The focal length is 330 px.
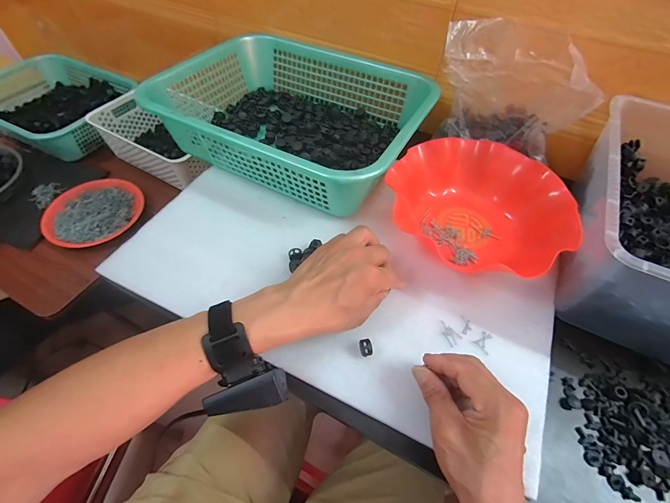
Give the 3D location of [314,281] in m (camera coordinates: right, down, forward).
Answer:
(-0.019, 0.028, 0.310)

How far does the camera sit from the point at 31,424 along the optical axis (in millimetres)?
225

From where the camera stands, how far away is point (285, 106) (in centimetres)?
61.7

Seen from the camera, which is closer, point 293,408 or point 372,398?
point 372,398

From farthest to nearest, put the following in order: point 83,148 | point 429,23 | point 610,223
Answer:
point 83,148 > point 429,23 > point 610,223

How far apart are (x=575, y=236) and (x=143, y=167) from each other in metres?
0.880

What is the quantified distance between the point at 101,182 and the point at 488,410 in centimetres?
86.6

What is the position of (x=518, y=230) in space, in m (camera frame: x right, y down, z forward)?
(0.246, -0.028, 0.442)

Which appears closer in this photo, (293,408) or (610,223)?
(610,223)

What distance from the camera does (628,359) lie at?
36.8cm

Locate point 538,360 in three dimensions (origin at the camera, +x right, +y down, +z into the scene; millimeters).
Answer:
(220, 118, 357)

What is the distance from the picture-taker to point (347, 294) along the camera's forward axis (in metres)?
0.303

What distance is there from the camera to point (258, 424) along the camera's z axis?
47.1 centimetres

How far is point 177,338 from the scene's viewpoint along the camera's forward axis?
0.275m

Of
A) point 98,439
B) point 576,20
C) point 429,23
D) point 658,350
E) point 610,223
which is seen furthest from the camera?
point 429,23

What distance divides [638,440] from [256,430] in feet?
1.432

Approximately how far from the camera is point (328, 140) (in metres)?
0.528

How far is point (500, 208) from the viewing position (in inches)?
18.24

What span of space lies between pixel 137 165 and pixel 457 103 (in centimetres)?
74.5

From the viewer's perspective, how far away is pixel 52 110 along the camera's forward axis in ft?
2.984

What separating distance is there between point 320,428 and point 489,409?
83.7cm

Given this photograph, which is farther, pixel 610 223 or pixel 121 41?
pixel 121 41

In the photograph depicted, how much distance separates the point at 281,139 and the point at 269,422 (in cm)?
43.7
